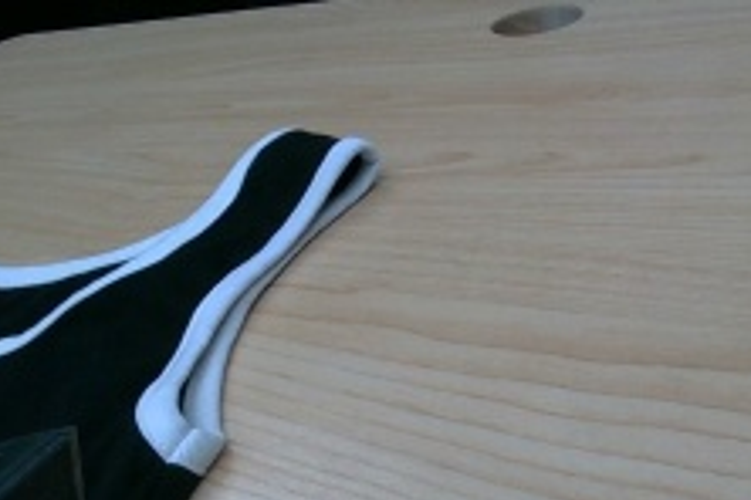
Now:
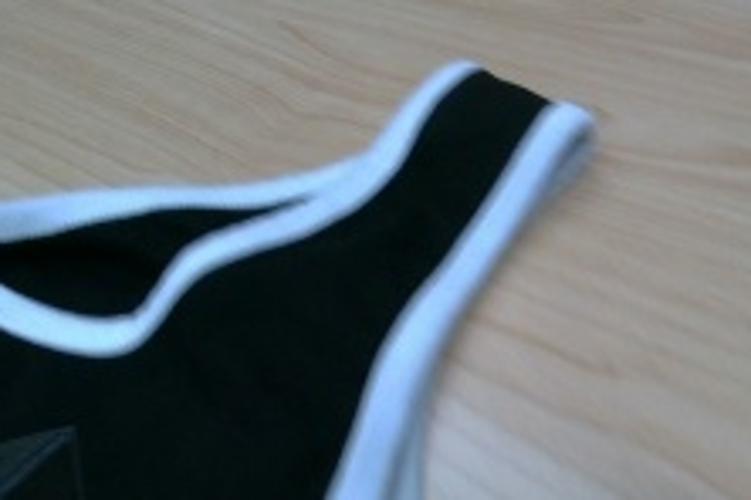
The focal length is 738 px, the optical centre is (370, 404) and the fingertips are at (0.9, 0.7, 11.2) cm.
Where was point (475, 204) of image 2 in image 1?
[284, 215]
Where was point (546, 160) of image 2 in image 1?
[332, 175]
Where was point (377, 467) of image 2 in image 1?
[184, 363]
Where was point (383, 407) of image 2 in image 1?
[197, 334]
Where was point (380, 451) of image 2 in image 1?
[189, 355]
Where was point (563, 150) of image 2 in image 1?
[343, 167]
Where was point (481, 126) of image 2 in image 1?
[292, 164]
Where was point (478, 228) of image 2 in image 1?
[283, 226]
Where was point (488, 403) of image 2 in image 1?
[277, 328]
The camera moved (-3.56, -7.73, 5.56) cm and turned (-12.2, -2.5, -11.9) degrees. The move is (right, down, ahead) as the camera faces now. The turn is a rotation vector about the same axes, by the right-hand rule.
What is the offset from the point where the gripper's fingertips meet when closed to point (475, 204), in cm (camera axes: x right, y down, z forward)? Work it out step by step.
Match in image 1: (284, 215)
Lens distortion: small
Without the rotation = (284, 215) rotated by (12.2, 2.5, 11.9) degrees = (372, 25)
Disparity in y = 25 - 204 = -179 px
Pixels from centre = 25 - 404 = -379 px
Depth = (focal length * move down - pixels from centre * move ahead) / disparity = (738 * (-7.73) - (-379) * 5.56) / (-179) = (-5704.74 - (-2107.24)) / (-179) = -3597.5 / (-179) = 20.1 cm
Right of the camera = (x - centre x) * depth / focal length = (475 - 370) * 20.1 / 738 = 2.9 cm
Down from the camera = (y - centre y) * depth / focal length = (204 - 404) * 20.1 / 738 = -5.4 cm
From the fingertips = (right, down, depth) - fingertips = (2.9, -5.4, 20.1) - (0.9, 0.7, 11.2) = (2.0, -6.1, 8.9) cm
Would closing now pinch that exact spot? no
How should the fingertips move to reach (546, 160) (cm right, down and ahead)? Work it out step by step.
Match in image 1: (332, 175)
Lens distortion: small
Without the rotation = (332, 175) rotated by (12.2, 2.5, 11.9) degrees = (432, -11)
Disparity in y = -11 - 160 = -171 px
Pixels from centre = -11 - 404 = -415 px
Depth = (focal length * move down - pixels from centre * move ahead) / disparity = (738 * (-7.73) - (-415) * 5.56) / (-171) = (-5704.74 - (-2307.4)) / (-171) = -3397.34 / (-171) = 19.9 cm
Right of the camera = (x - centre x) * depth / focal length = (546 - 370) * 19.9 / 738 = 4.7 cm
Down from the camera = (y - centre y) * depth / focal length = (160 - 404) * 19.9 / 738 = -6.6 cm
From the fingertips = (right, down, depth) - fingertips = (4.7, -6.6, 19.9) - (0.9, 0.7, 11.2) = (3.8, -7.3, 8.7) cm
Would closing now pinch that exact spot? no
